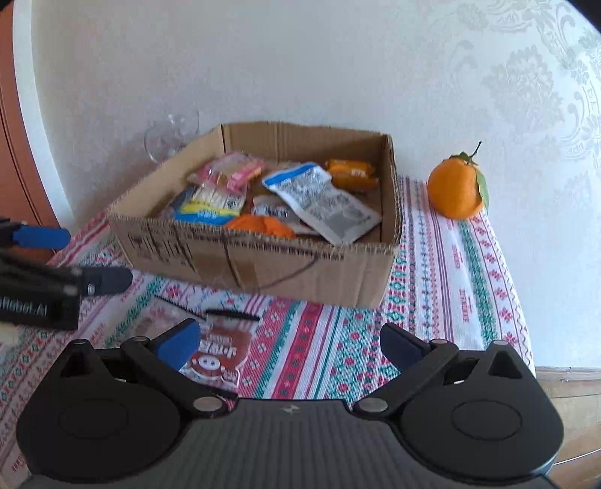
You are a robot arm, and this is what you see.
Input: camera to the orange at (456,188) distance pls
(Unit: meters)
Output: 0.298 meters
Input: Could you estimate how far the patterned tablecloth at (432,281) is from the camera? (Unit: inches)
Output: 9.7 inches
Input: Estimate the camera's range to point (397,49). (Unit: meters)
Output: 0.287 meters
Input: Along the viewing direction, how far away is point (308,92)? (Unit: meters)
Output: 0.369 meters
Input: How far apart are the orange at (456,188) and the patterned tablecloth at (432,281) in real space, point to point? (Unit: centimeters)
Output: 13.8 centimeters
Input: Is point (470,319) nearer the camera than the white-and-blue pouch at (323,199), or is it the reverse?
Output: Point (470,319)
